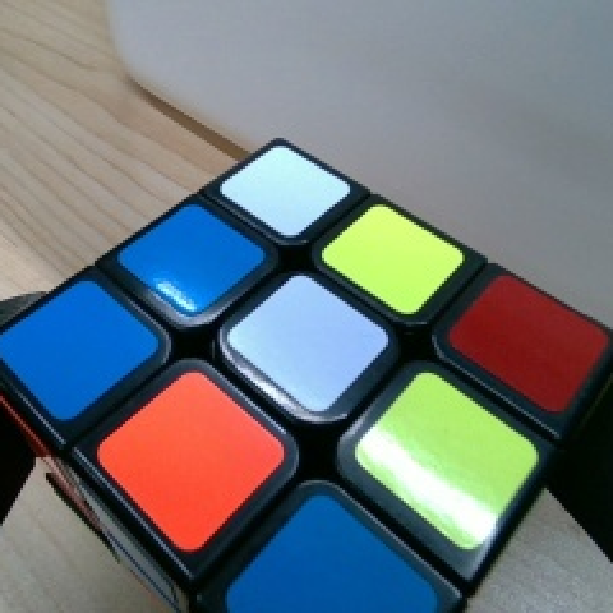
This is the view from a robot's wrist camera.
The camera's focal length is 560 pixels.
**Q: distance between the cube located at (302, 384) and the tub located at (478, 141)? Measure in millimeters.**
83 millimeters

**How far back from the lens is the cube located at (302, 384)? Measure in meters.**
0.069 meters

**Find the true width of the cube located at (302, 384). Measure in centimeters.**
1.8 centimeters

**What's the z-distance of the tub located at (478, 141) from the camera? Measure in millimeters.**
121 millimeters

